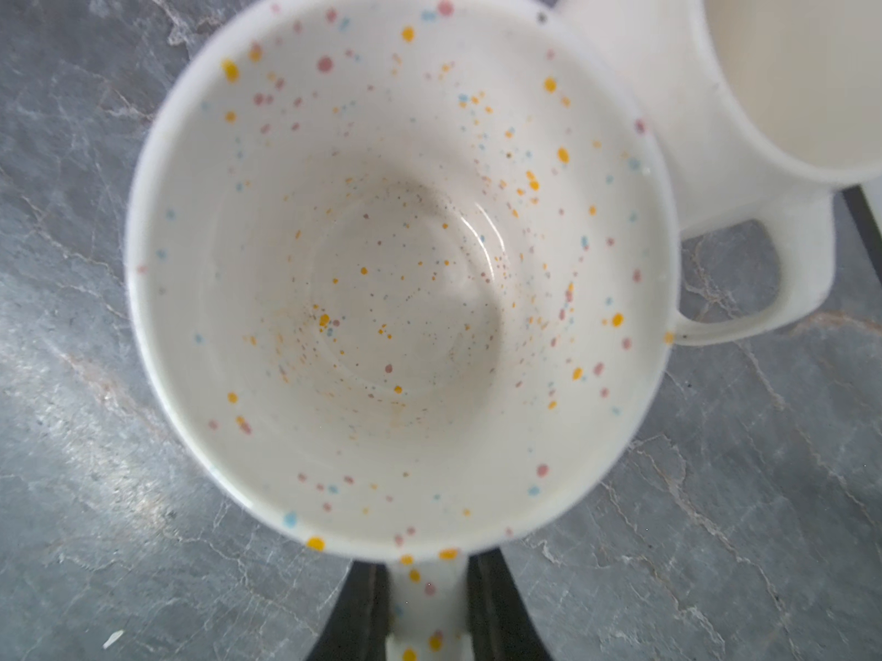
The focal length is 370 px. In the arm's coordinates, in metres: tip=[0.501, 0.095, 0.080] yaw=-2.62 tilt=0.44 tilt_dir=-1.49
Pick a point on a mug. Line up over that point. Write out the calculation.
Mug: at (731, 99)
Going straight down, the gripper lands at: (422, 539)
Gap right in the picture ≈ 0.059 m
Gap up in the picture ≈ 0.094 m
Picture right, in the arm's axes = (cos(yaw), sin(yaw)) = (cos(-2.62), sin(-2.62)) = (-0.867, -0.498)
Picture up, in the arm's axes = (-sin(yaw), cos(yaw)) = (0.498, -0.867)
Move = gap right · picture right + gap up · picture up = 0.059 · (-0.867, -0.498) + 0.094 · (0.498, -0.867) = (-0.004, -0.111) m
New position = tip + move = (0.501, 0.095) + (-0.004, -0.111) = (0.497, -0.016) m
Distance to move = √((-0.004)² + (-0.111)²) = 0.111 m
Lined up already (within 0.02 m)? 0.111 ≥ 0.02, so no
